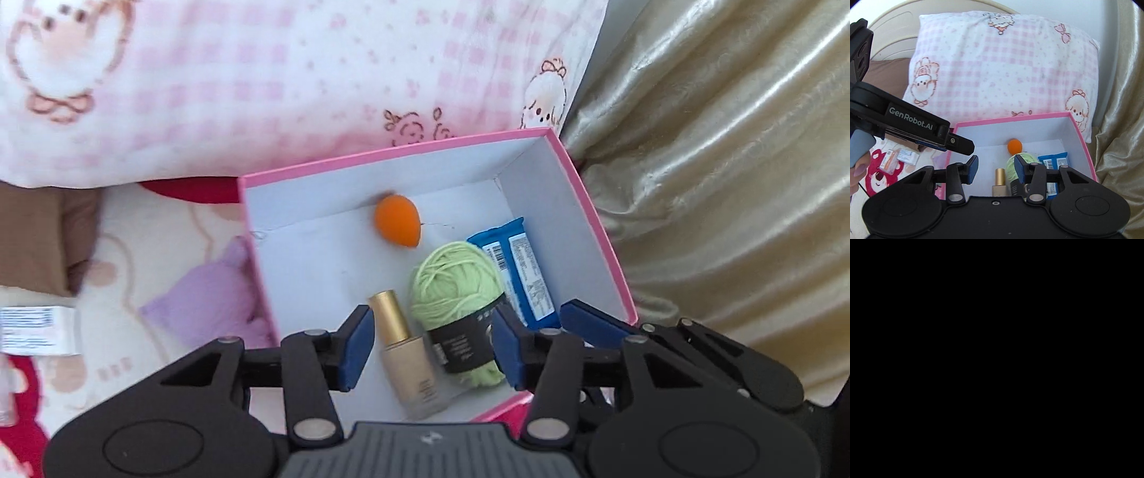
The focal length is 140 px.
| depth at the pink-checked pillow at (1001, 73) | 35.0 centimeters |
| the spot at (988, 17) distance from viewpoint | 30.9 centimeters |
| the spot at (987, 44) range from camera | 32.6 centimeters |
